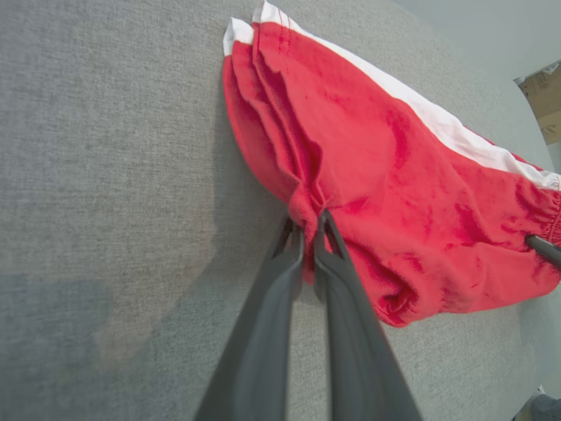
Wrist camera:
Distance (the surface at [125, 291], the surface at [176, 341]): 2.8 cm
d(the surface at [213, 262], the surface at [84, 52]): 10.2 cm
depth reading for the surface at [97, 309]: 10.6 cm
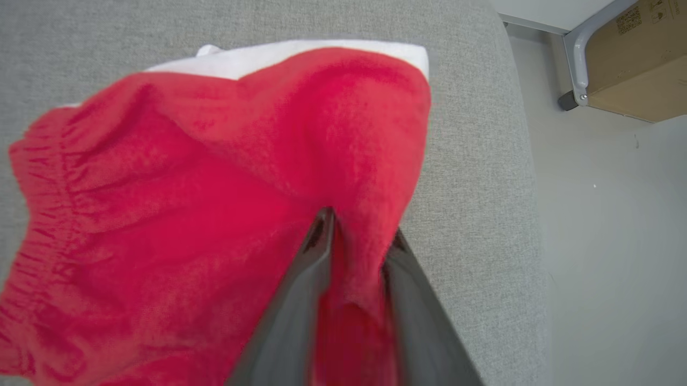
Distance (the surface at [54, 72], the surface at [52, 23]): 3.1 cm
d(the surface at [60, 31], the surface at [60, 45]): 0.9 cm
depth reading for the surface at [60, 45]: 12.8 cm
